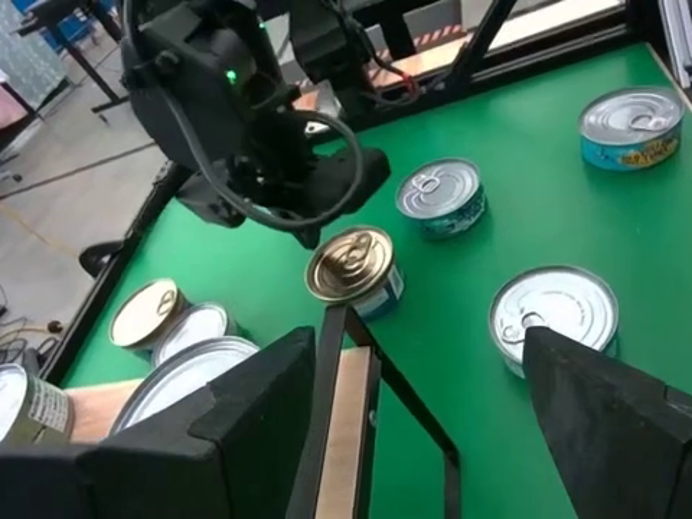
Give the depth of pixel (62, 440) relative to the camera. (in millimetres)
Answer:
261 millimetres.
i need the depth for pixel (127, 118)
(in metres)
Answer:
4.266 metres.
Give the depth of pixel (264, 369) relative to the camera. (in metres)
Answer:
0.081 metres.
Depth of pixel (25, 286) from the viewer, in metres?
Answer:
2.920 metres.
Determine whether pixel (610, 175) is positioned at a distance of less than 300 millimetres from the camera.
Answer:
No.
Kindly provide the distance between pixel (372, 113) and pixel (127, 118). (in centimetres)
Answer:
425.9 centimetres.
